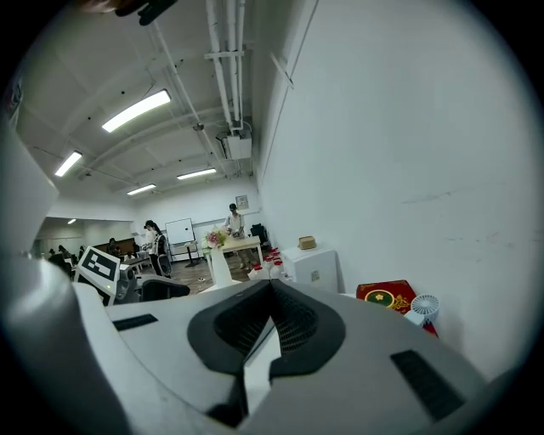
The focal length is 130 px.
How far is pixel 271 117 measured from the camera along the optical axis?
1597 mm

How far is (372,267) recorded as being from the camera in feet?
1.52

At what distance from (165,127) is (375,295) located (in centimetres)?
398.6

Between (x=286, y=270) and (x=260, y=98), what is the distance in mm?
2782

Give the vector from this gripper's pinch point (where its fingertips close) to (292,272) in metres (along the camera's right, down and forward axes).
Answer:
(0.152, 0.297, 0.627)

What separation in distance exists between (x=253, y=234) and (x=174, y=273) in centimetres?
316.6

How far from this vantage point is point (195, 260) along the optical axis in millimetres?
4798

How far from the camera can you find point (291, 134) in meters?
1.06

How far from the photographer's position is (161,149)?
2.78 meters

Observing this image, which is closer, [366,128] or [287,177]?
[366,128]

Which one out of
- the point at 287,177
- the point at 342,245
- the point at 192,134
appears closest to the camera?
the point at 342,245

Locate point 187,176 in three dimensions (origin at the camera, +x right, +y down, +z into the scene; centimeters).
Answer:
(-264.9, -125.7, 367.8)

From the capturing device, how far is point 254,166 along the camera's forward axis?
4551 mm

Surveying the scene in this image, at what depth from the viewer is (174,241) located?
4750 mm

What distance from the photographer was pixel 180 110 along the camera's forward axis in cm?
194.5

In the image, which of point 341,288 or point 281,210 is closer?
point 341,288

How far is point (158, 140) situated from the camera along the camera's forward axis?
7.993ft

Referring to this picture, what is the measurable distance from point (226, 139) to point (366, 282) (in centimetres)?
323.0

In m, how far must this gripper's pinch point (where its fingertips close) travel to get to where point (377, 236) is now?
0.56

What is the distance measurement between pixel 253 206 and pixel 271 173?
3.36 meters

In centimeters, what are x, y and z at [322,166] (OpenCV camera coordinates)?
(33.5, -30.4, 73.7)

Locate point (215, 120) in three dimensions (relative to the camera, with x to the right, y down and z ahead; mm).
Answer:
(-1174, -2087, 2327)

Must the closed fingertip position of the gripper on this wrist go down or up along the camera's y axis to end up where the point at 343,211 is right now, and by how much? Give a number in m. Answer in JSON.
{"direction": "up", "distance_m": 0.073}

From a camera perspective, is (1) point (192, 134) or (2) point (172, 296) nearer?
(2) point (172, 296)

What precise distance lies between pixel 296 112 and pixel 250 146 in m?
2.34

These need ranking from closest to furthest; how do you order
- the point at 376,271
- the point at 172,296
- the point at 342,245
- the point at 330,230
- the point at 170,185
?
the point at 172,296 → the point at 376,271 → the point at 342,245 → the point at 330,230 → the point at 170,185

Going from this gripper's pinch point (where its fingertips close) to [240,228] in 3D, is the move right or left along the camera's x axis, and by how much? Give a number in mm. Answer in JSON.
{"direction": "left", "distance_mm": 760}
